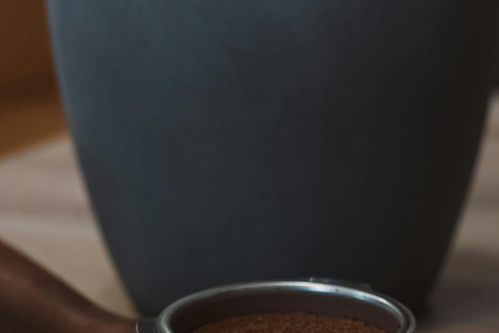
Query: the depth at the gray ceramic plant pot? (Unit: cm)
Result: About 58.3 cm.
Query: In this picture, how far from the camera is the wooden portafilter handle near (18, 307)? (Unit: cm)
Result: About 58.0 cm.
